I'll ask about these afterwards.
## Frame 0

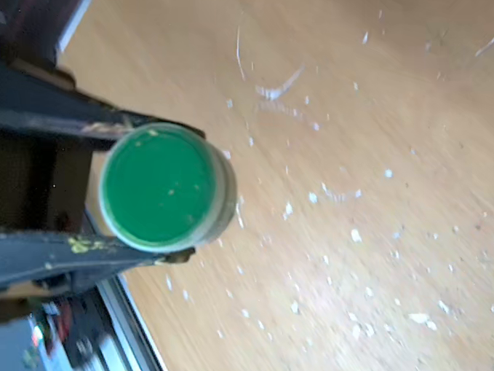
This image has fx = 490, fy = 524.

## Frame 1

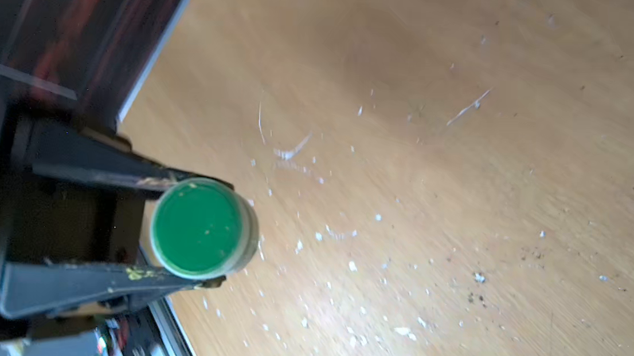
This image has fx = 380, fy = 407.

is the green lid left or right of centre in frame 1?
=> left
